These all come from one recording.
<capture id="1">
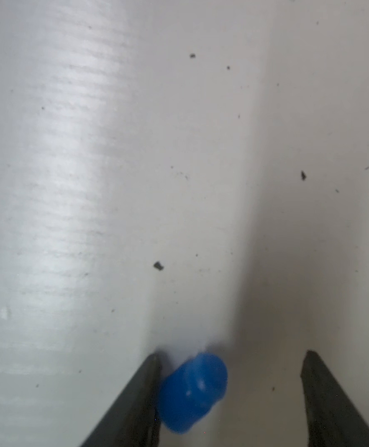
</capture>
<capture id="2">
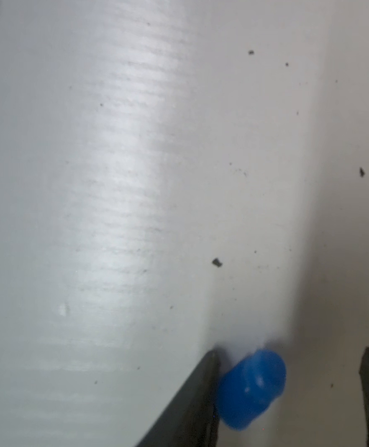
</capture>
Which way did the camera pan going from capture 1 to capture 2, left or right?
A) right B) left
B
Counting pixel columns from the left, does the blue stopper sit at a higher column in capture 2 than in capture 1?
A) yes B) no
A
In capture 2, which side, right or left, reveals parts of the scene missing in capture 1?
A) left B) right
A
